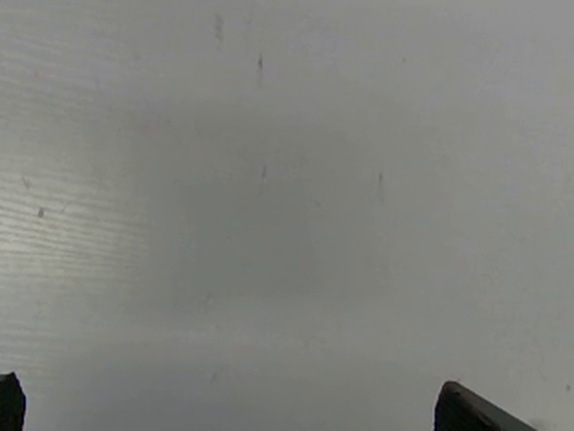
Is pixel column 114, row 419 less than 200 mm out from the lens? No
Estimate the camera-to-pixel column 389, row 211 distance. 390 mm
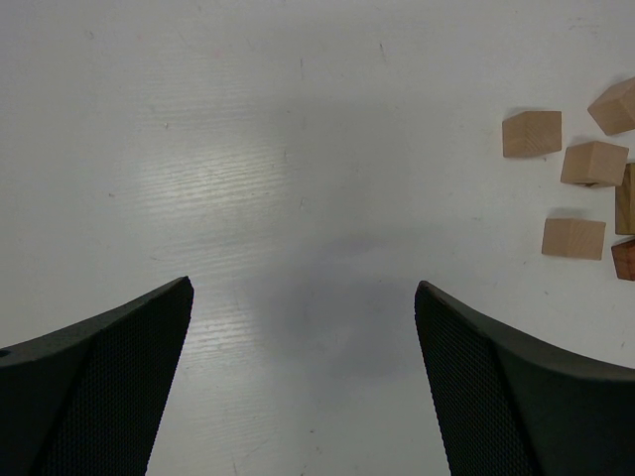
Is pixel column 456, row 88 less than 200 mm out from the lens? No
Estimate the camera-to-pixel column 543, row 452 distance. 66 mm
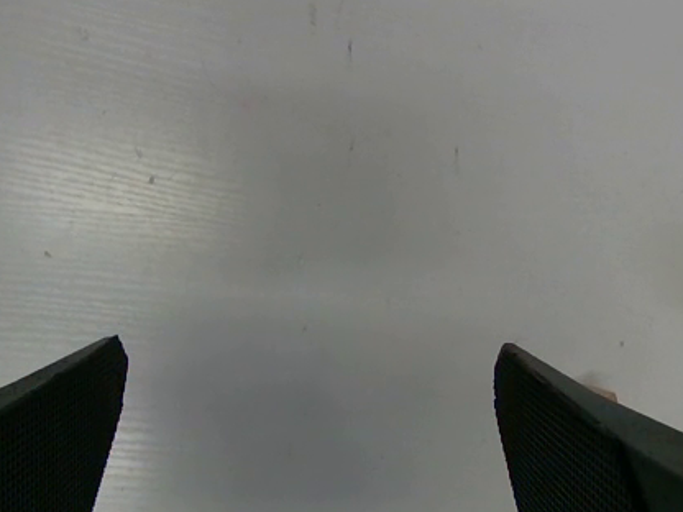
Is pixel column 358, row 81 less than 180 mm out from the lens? No
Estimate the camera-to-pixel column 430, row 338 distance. 379 mm
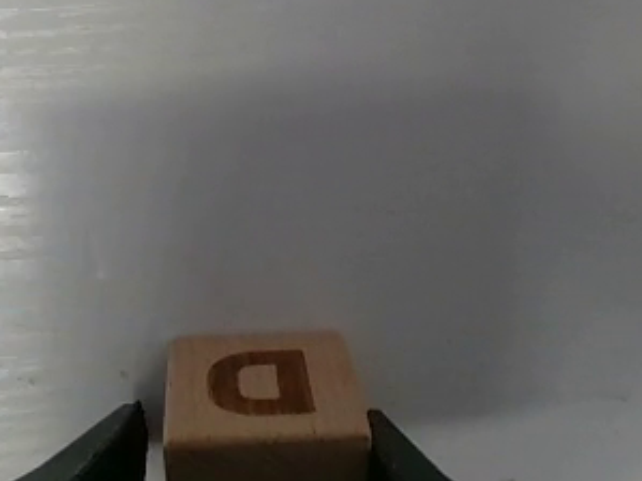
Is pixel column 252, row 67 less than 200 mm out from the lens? Yes
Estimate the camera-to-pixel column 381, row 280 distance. 143 mm
